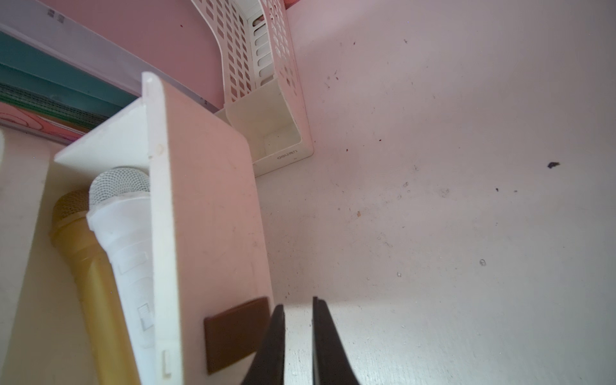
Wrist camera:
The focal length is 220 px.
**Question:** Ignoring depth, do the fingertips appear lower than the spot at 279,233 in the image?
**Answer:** Yes.

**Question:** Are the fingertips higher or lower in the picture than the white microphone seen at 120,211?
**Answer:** In the picture, the fingertips appear lower than the white microphone seen at 120,211.

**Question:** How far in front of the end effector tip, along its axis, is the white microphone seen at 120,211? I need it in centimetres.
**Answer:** Estimated 6.6 centimeters.

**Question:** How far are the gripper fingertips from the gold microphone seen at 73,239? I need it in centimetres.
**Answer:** approx 17.8 centimeters

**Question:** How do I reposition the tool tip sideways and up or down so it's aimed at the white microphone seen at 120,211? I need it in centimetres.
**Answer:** Roughly 12.6 centimeters left and 0.9 centimeters up.

